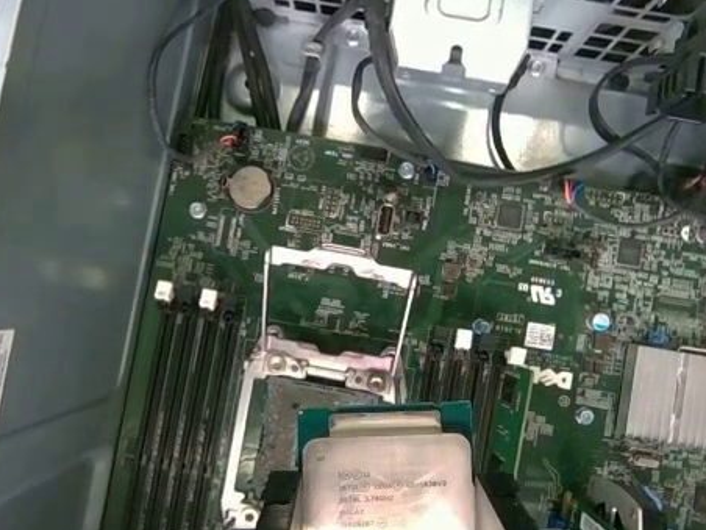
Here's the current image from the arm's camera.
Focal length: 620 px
Q1. Find any case wall. Give the pixel, then the depth in inches.
A1. 63,186, 8.1 inches

Q2. Give me the range from the camera to the motherboard @ 577,266. Answer in a sentence.
A2. It's 11.4 inches away.

